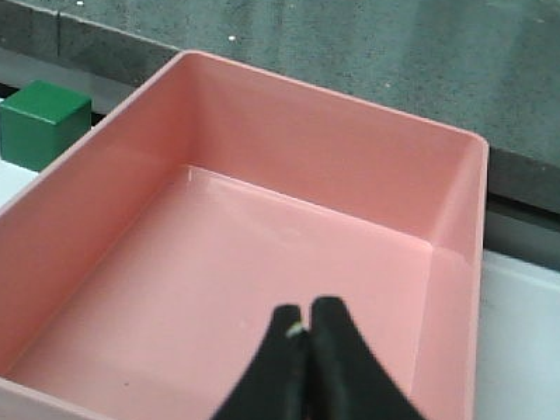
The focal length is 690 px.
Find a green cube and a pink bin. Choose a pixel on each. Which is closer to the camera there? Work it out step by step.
Green cube: at (45, 117), depth ≈ 50.4 cm
Pink bin: at (61, 356), depth ≈ 38.7 cm
Compare the depths: 38.7 < 50.4
Closer to the camera: pink bin
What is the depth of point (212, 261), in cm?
47.7
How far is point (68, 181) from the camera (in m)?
0.39
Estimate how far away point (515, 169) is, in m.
0.52
